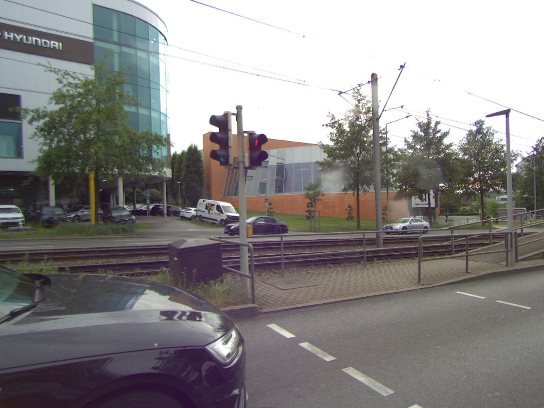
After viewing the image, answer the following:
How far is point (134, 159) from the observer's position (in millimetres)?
22102

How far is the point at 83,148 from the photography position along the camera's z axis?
19.8 m

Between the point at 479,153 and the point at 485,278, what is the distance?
1703 inches

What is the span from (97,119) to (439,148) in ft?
114

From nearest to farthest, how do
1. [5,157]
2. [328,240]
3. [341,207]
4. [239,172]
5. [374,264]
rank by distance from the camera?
[239,172] → [374,264] → [328,240] → [5,157] → [341,207]

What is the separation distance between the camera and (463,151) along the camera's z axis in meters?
47.4

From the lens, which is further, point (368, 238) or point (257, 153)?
point (368, 238)

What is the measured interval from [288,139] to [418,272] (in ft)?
215

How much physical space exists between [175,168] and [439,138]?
1710 inches

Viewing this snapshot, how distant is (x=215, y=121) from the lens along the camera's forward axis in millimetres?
5392

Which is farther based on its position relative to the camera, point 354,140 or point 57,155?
point 354,140

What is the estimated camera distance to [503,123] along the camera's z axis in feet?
30.7

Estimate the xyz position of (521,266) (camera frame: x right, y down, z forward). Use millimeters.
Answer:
(6569, 1572, 8885)

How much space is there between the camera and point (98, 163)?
21071 mm

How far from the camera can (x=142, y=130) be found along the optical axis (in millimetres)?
23446

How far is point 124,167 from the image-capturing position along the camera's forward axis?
873 inches

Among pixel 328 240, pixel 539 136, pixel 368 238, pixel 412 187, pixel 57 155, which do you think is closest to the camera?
pixel 328 240

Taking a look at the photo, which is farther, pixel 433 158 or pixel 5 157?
pixel 433 158

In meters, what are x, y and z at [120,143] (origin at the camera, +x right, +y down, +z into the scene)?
(-10.24, -3.89, 22.45)

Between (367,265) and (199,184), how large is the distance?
53150mm

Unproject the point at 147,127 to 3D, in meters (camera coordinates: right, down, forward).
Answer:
(-8.89, -5.24, 23.71)

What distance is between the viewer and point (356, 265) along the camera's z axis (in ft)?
28.5

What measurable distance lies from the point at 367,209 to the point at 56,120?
134ft
